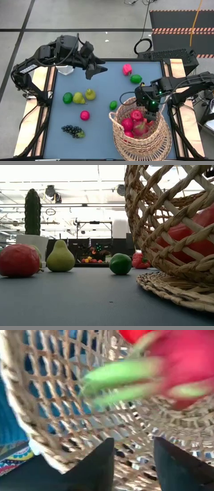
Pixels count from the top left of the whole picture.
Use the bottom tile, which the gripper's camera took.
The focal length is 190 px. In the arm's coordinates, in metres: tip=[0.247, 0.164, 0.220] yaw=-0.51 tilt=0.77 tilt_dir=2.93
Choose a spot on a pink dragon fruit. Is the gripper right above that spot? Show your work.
Pink dragon fruit: pixel (184, 361)
Where the gripper would land: (201, 389)
Gap right in the image ≈ -0.019 m
Gap up in the image ≈ 0.022 m
Image right, in the arm's axes = (cos(yaw), sin(yaw)) = (cos(-0.51), sin(-0.51)) = (0.873, -0.488)
Image up, in the arm's axes = (-sin(yaw), cos(yaw)) = (0.488, 0.873)
Move = gap right × image right + gap up × image up = -0.019 × (0.873, -0.488) + 0.022 × (0.488, 0.873) = (-0.006, 0.028) m
Target = tip + move = (0.247, 0.164) + (-0.006, 0.028) = (0.241, 0.192) m
Length of the move = √((-0.006)² + 0.028²) = 0.029 m
Lined up (within 0.02 m)? 0.029 ≥ 0.02, so no
